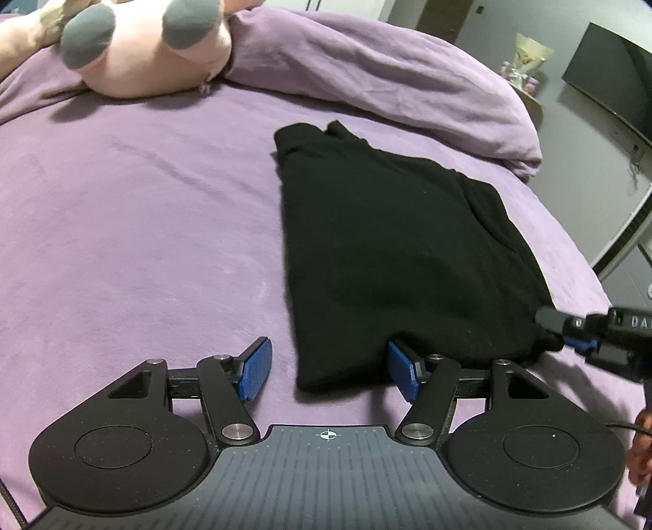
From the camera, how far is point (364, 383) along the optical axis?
6.04 inches

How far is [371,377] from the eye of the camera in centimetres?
15.3

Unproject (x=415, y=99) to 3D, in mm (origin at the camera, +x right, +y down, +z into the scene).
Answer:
(155, -291, 448)

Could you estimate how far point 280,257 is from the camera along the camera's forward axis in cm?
21.1

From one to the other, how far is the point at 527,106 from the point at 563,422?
7.371ft

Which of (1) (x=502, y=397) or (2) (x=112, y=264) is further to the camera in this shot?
(2) (x=112, y=264)

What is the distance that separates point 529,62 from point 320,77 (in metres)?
1.832

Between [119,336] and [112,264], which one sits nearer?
[119,336]

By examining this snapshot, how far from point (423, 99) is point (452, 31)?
292.4 centimetres

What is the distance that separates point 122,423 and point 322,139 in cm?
29.3

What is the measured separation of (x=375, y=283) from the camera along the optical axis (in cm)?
17.5

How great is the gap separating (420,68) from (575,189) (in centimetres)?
161.0

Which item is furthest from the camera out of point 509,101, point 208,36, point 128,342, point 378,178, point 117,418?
point 509,101

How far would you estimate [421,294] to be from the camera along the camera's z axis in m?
0.182

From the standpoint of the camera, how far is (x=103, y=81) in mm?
310

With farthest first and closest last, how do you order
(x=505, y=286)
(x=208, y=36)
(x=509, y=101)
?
1. (x=509, y=101)
2. (x=208, y=36)
3. (x=505, y=286)

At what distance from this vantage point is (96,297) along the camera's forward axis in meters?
0.149

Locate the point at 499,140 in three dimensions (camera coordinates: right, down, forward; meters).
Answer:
(0.341, -0.254, 0.487)

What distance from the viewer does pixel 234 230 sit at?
21.9cm

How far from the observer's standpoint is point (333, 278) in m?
0.172

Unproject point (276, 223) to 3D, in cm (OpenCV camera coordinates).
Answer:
(-3.8, -3.6, 23.5)

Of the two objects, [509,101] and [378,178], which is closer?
[378,178]

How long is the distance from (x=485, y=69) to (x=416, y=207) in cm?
50.4
